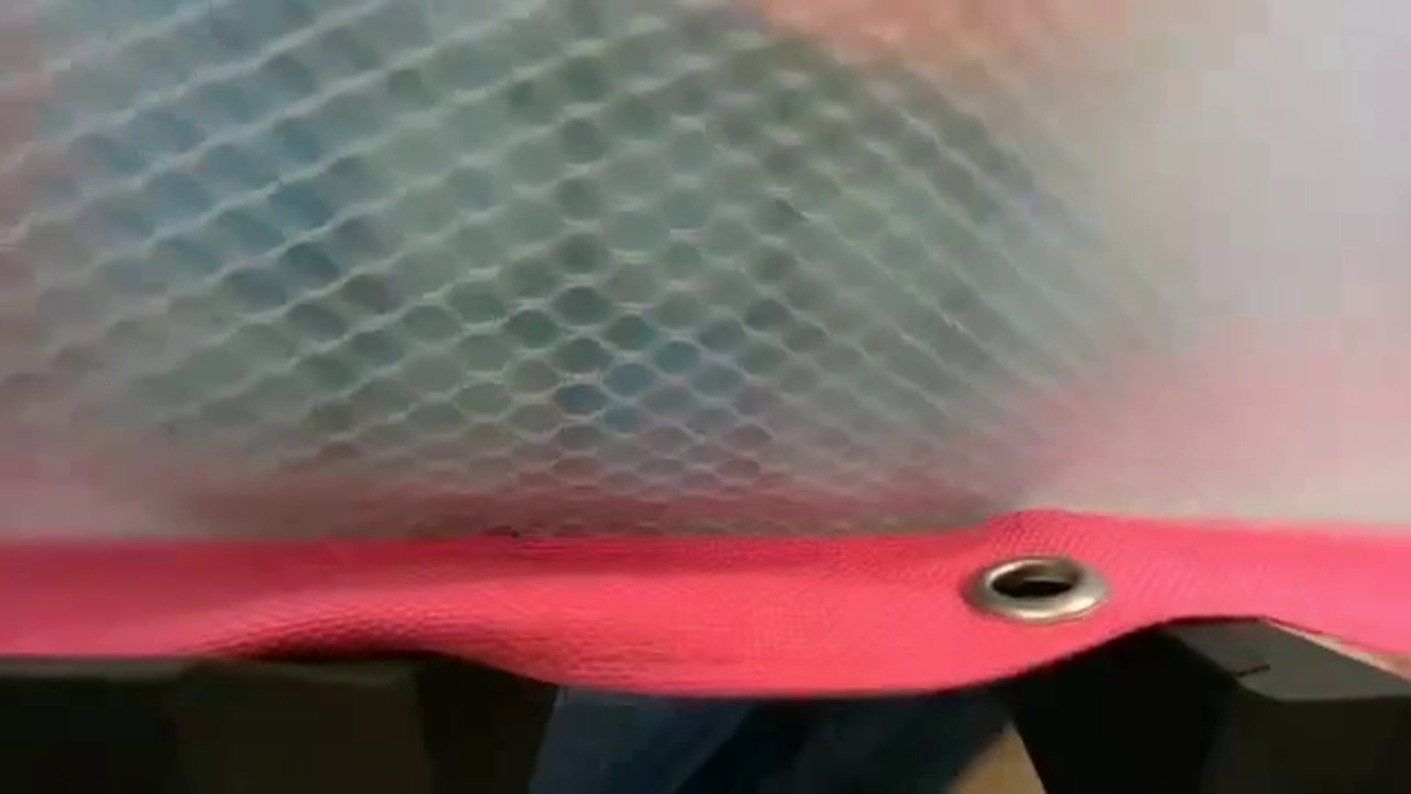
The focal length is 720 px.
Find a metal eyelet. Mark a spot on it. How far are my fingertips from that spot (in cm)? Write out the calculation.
Where the fingertips would meet: at (778, 528), depth ≈ 11.0 cm
Metal eyelet: at (1030, 587), depth ≈ 7.3 cm
Ahead = object depth - fingertip depth = 7.3 - 11.0 = -3.7 cm
Right of the fingertips ≈ 2.2 cm
Down from the fingertips ≈ 0.0 cm
Total distance = √(ahead² + right² + down²) = √((-3.7)² + 2.2² + 0.0²) = 4.3 cm
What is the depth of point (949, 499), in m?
0.080
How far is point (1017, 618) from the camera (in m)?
0.070
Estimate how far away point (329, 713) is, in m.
0.043
